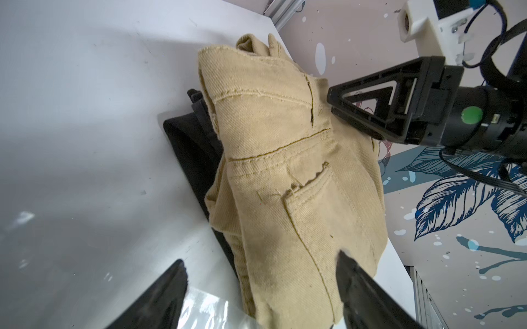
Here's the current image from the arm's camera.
Need to know: does aligning with the tan cloth trousers at column 295, row 201 require a leftward move of the jaws? no
How far is the tan cloth trousers at column 295, row 201 in front of your fingers, counting only the direction they point? Give it in cm. No need to be exact. 4 centimeters
